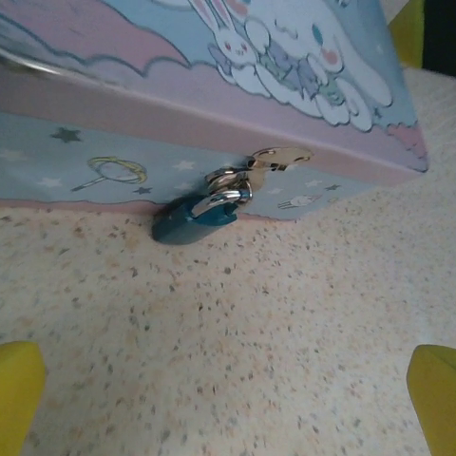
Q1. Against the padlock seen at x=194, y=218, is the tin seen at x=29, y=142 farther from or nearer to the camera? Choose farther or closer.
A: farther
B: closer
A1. B

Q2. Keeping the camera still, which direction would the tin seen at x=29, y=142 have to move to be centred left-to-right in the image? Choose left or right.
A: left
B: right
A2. B

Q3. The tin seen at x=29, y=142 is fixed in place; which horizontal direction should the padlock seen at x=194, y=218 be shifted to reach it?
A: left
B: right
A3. A

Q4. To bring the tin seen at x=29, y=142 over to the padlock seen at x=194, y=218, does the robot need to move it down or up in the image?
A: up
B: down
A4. B

